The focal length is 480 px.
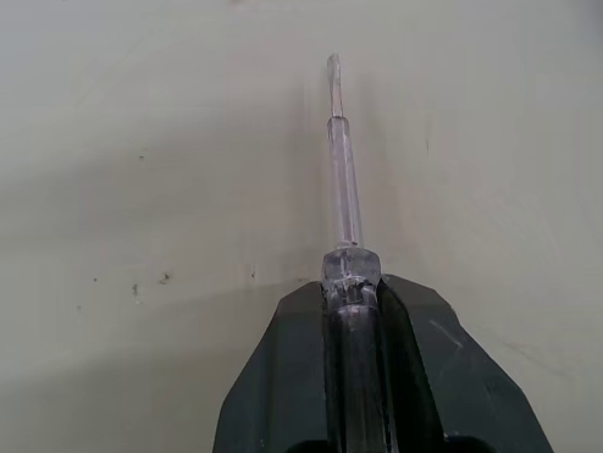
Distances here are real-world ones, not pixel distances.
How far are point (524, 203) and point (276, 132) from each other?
6.9cm

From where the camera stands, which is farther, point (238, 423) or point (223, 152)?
point (223, 152)

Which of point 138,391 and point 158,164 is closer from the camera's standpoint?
point 138,391

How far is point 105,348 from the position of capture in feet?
0.347

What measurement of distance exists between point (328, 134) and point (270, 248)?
39mm

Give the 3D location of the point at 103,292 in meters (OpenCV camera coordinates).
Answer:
(-0.047, 0.016, 0.113)

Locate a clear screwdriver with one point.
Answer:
(341,171)

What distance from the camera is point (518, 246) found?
115 millimetres

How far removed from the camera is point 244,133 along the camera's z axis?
13.7 cm

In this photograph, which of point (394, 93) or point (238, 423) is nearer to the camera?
point (238, 423)

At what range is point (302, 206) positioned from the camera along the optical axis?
0.125m

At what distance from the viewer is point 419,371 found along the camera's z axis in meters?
0.065

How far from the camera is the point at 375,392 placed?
7.8cm

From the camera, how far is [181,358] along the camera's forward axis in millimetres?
104

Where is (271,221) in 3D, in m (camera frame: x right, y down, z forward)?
(-0.007, -0.001, 0.123)

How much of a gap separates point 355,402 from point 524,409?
0.026 metres

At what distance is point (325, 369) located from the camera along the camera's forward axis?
6.7 cm

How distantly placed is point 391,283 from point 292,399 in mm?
35
